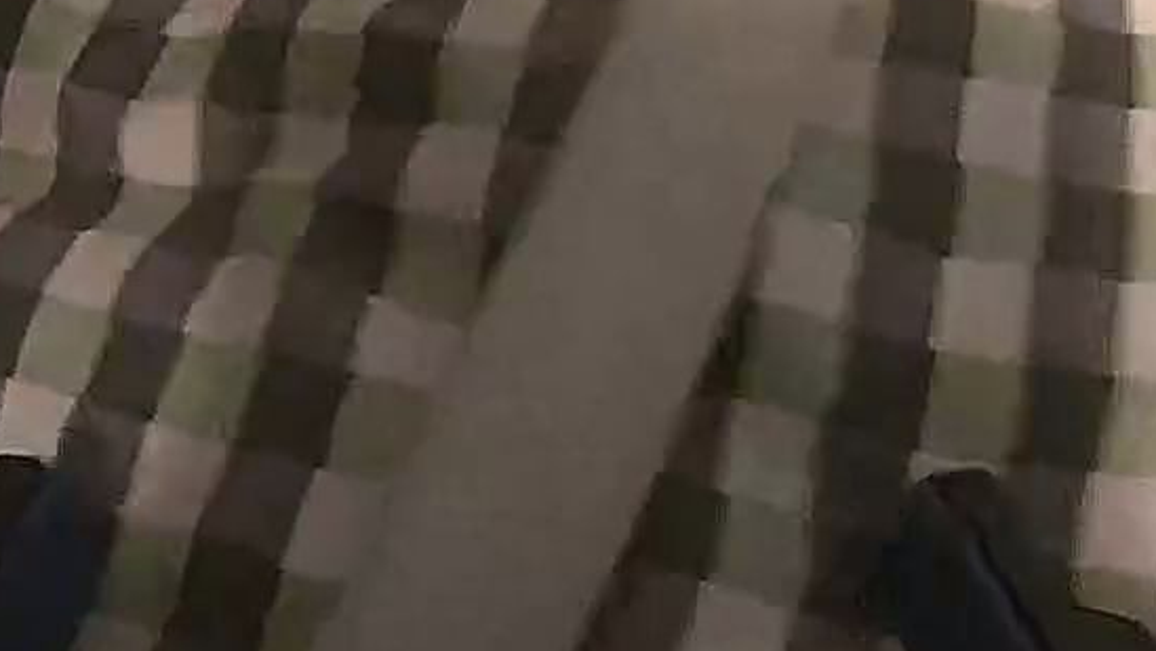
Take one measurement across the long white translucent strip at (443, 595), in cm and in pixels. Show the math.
True size ≈ 1.9 cm
Endpoints: (367, 563), (571, 650)
Size in the image = √((571 − 367)² + (650 − 563)²) = 222 px
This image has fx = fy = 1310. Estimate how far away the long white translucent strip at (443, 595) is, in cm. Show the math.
Distance from the camera = focal length × true size ÷ size in the image = 1310 × 1.9 ÷ 222 = 11.2 cm
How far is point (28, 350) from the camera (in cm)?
13.2
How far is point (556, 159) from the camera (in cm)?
12.6
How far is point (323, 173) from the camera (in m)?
0.139
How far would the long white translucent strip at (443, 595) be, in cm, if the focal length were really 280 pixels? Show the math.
Distance from the camera = focal length × true size ÷ size in the image = 280 × 1.9 ÷ 222 = 2.4 cm
